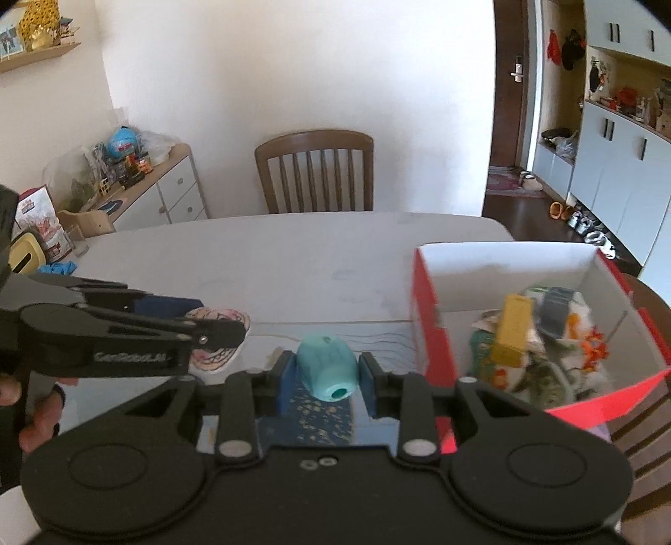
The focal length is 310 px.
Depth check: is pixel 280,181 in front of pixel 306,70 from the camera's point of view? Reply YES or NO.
NO.
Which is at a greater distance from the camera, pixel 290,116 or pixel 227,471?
Out of pixel 290,116 and pixel 227,471, the one further from the camera is pixel 290,116.
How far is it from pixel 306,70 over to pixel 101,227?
A string stretched from pixel 306,70 to pixel 101,227 would measure 35.1in.
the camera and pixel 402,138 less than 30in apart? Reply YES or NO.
NO.
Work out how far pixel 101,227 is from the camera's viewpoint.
In camera coordinates, pixel 101,227 has a depth of 28.4in.
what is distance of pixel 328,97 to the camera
The camera is separated from pixel 328,97 by 40.7in.
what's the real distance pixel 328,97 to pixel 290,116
The distance from pixel 328,97 to pixel 290,116 is 6.5in.
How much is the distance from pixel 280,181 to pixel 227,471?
As the crow flies, pixel 280,181 to pixel 227,471 is 49.4in.
